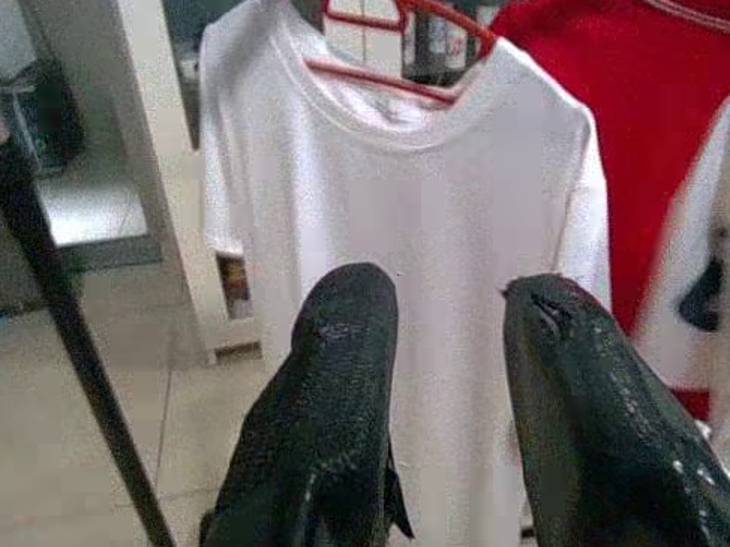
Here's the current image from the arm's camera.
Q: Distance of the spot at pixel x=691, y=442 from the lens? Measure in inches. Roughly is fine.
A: 2 in
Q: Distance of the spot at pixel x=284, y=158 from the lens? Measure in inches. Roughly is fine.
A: 19 in
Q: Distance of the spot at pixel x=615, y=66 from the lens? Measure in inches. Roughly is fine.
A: 18 in
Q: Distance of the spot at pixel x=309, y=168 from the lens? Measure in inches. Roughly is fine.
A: 19 in
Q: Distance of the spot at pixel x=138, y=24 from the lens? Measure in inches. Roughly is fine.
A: 34 in
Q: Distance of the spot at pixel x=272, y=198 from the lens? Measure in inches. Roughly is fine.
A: 20 in
